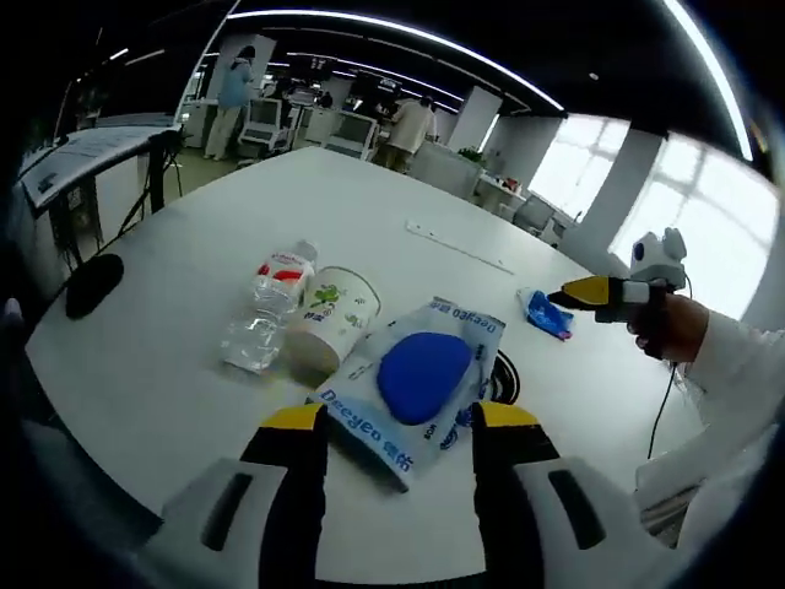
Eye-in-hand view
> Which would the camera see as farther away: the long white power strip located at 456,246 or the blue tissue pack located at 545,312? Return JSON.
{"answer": "long white power strip"}
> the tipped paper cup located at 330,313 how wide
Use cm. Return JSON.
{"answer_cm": 6.1}
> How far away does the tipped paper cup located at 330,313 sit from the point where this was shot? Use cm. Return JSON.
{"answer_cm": 20.4}
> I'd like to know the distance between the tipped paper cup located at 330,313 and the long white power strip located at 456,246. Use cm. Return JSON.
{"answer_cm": 44.5}
